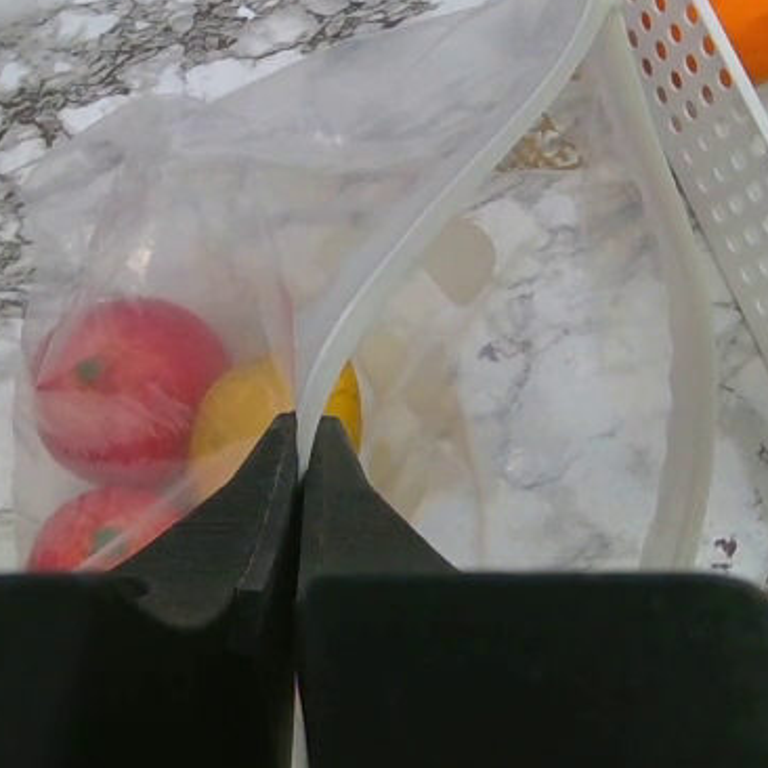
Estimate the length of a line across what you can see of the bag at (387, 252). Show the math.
True size ≈ 29.9 cm
Endpoints: (37, 255), (693, 251)
Size in pixels = √((693 - 37)² + (255 - 251)²) = 656 px
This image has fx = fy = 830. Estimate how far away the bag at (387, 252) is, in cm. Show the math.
Distance from the camera = focal length × true size / size in pixels = 830 × 29.9 / 656 = 37.8 cm
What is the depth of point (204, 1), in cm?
38.9
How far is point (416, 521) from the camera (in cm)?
35.6
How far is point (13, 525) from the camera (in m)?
0.34
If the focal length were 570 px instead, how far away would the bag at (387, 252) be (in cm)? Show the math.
Distance from the camera = focal length × true size / size in pixels = 570 × 29.9 / 656 = 26.0 cm
